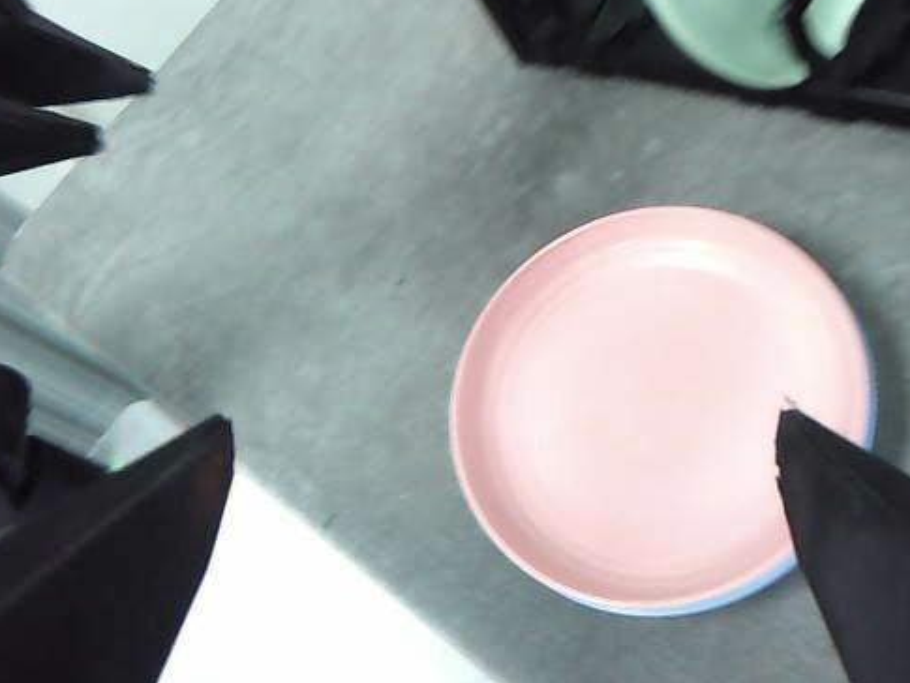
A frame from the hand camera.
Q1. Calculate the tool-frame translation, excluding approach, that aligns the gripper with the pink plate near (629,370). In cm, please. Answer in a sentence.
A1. Move the gripper 6.4 centimetres to the right and 14.9 centimetres down.

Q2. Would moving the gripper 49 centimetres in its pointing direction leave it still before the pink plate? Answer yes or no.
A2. no

